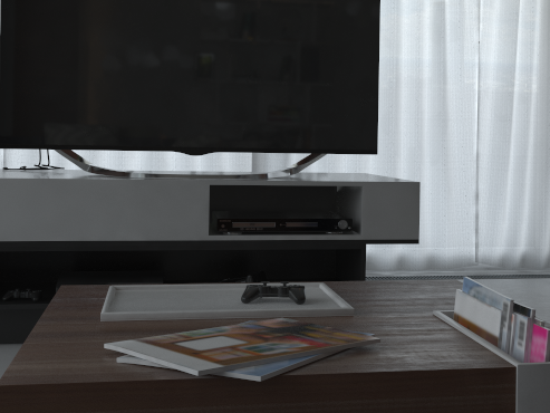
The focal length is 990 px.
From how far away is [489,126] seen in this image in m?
4.81

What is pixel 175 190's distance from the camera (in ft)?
10.2

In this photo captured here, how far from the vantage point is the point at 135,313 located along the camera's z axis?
1610 millimetres

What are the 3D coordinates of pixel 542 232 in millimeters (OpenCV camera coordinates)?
(1331, 135, 4822)

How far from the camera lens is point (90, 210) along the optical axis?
307 centimetres

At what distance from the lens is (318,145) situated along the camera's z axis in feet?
11.0

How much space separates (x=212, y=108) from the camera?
130 inches

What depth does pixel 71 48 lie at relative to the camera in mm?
3232

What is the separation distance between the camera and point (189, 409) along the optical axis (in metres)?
1.22

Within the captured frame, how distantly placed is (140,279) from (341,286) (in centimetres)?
130

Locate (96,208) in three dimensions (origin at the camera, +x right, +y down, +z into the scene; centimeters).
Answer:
(-53, 0, 307)

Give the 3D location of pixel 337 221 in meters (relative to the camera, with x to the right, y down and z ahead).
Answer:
(0.20, 0.05, 3.17)

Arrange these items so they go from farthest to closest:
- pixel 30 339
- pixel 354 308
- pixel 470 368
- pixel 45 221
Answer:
1. pixel 45 221
2. pixel 354 308
3. pixel 30 339
4. pixel 470 368

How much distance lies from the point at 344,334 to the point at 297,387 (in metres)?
0.20

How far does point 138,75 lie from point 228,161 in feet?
4.78

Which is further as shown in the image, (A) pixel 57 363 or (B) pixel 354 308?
(B) pixel 354 308

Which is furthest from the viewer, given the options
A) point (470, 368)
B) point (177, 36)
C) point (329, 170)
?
point (329, 170)

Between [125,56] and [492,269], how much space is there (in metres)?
2.41

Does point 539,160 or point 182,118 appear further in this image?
point 539,160

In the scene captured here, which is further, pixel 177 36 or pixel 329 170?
pixel 329 170

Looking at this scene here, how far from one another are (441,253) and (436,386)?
358 centimetres

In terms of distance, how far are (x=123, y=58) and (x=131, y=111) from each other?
0.17 meters

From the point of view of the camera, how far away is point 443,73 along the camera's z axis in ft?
15.4
